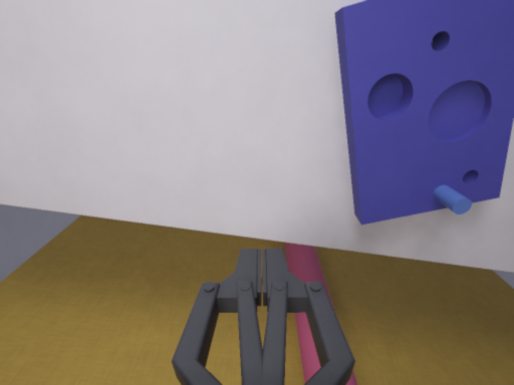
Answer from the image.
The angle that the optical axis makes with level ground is 64°.
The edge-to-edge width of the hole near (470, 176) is 1.4 cm.
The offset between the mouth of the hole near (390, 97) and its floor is 1.7 cm.
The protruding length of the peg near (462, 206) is 2.8 cm.
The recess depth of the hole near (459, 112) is 0.7 cm.
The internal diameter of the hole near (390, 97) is 3.7 cm.
